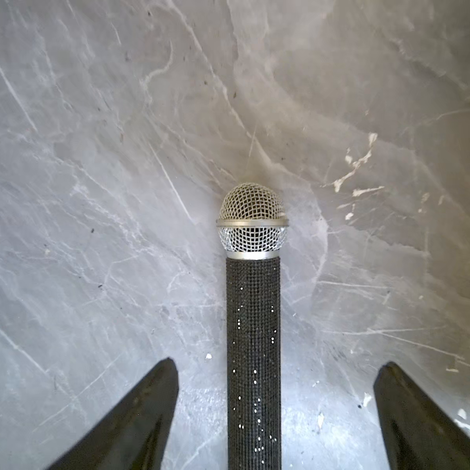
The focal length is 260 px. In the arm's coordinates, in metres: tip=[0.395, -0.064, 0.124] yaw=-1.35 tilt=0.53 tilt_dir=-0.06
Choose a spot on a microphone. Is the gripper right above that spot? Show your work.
Microphone: at (253, 222)
Where the gripper would land: (253, 314)
Offset right in the image: about -0.001 m
Offset up in the image: about 0.057 m
Image right, in the arm's axes = (cos(yaw), sin(yaw)) = (cos(-1.35), sin(-1.35)) = (0.219, -0.976)
Image up, in the arm's axes = (-sin(yaw), cos(yaw)) = (0.976, 0.219)
Move = offset right * image right + offset up * image up = -0.001 * (0.219, -0.976) + 0.057 * (0.976, 0.219) = (0.055, 0.013) m
Goal = tip + move = (0.395, -0.064) + (0.055, 0.013) = (0.450, -0.051) m
Length of the move = sqrt(0.055^2 + 0.013^2) = 0.057 m
Lined up (within 0.02 m)? 0.057 >= 0.02, so no
